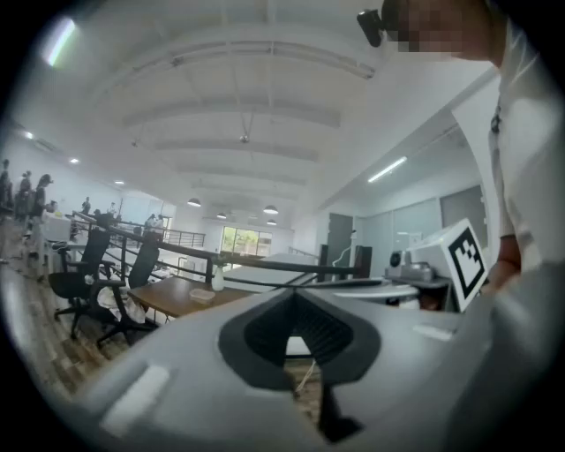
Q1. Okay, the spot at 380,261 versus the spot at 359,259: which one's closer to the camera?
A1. spot at 359,259

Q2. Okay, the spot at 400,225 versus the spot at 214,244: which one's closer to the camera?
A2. spot at 400,225

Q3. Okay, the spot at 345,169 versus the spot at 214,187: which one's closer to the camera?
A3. spot at 345,169

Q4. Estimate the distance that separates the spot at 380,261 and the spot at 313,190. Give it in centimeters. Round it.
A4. 272

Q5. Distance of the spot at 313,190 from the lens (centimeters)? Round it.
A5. 369

